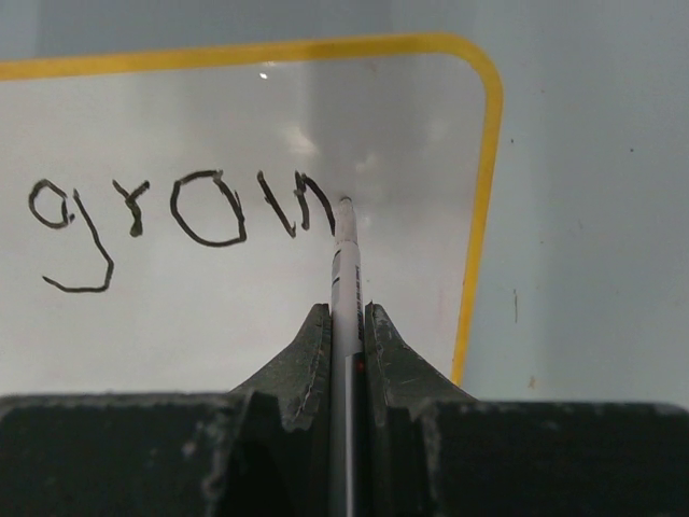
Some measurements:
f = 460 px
Q1. How much distance separates the camera from the spot at (664, 376)?
A1. 13.3 inches

Q2. Is the spot at (446, 219) at a shallower depth than the spot at (531, 171)? Yes or no?
A2. Yes

Q3. i need the depth for the spot at (576, 111)
A3. 14.5 inches

Q4. In terms of distance from the camera, does the spot at (134, 98) exceed the spot at (586, 39)? Yes or no?
A4. No

Q5. From where this photo was taken, how far away is the spot at (397, 289)?
A5. 8.8 inches

Q6. How far are the spot at (446, 219) and the spot at (664, 376) from each other?
A6. 10.4 inches

Q7. distance the spot at (134, 98) and the spot at (531, 171)
A7. 11.8 inches

